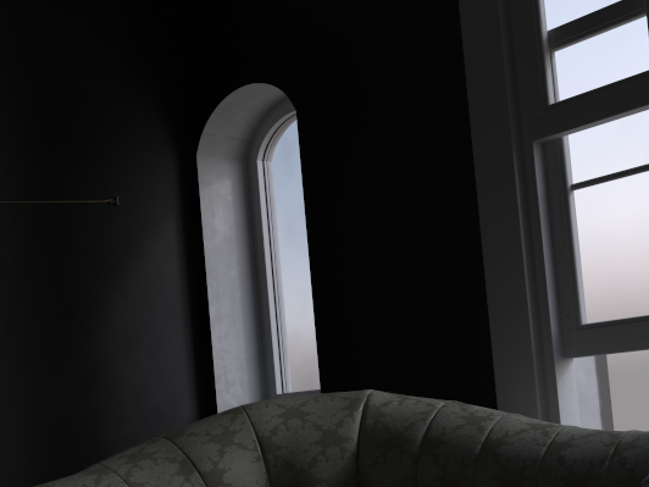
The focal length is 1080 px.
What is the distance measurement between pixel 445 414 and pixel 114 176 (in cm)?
259

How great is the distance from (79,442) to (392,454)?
85.5 inches

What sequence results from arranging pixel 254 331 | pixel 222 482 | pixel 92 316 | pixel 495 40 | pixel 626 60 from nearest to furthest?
pixel 222 482
pixel 626 60
pixel 495 40
pixel 92 316
pixel 254 331

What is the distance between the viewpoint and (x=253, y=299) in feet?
18.1

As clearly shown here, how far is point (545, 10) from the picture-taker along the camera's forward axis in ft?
11.9

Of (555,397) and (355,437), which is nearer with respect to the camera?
(355,437)

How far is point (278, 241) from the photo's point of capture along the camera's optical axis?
546 cm

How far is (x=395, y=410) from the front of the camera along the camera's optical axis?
10.8ft

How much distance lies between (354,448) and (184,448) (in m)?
0.51

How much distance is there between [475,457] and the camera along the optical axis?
9.89 feet

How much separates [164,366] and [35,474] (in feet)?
2.72

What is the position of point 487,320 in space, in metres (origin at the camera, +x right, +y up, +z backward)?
(0.59, -0.28, -3.89)

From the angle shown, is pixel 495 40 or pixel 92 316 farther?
pixel 92 316

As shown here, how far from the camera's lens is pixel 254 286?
5527mm

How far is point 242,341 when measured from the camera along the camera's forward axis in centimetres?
542

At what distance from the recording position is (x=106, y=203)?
5187 mm

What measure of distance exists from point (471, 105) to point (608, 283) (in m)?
0.80

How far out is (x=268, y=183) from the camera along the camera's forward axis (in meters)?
5.54

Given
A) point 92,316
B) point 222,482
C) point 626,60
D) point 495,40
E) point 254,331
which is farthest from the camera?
point 254,331

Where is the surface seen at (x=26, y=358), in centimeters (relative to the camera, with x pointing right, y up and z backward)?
(-133, -51, -479)

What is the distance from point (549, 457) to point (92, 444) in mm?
2669

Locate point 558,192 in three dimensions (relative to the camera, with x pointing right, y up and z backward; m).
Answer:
(0.77, 0.16, -3.60)

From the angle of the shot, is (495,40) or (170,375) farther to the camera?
(170,375)
